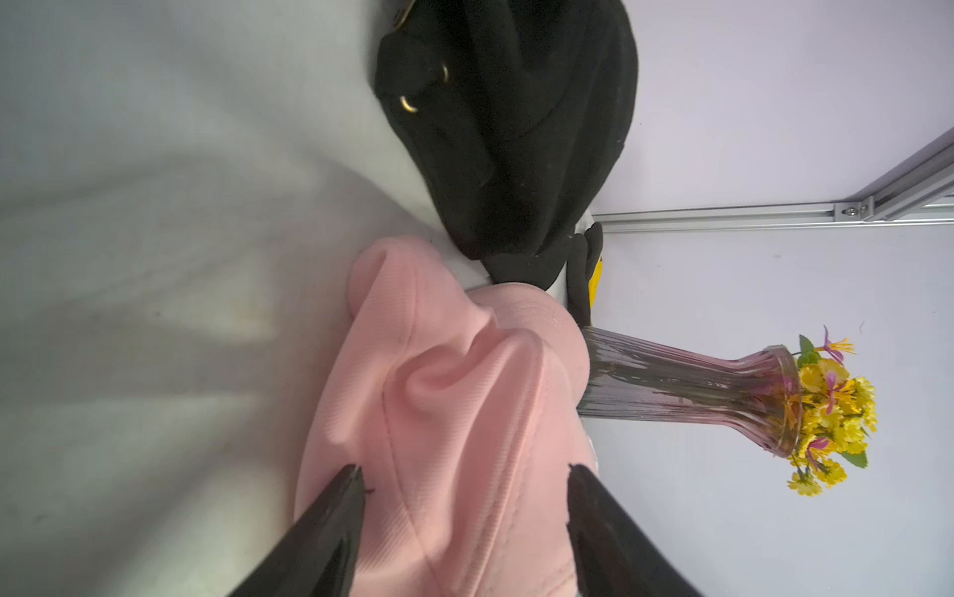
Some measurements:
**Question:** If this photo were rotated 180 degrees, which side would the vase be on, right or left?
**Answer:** left

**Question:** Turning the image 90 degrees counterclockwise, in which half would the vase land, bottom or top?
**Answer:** top

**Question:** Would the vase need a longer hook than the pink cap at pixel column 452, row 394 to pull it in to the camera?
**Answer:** yes

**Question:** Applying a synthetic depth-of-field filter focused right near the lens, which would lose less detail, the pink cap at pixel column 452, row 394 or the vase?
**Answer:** the pink cap

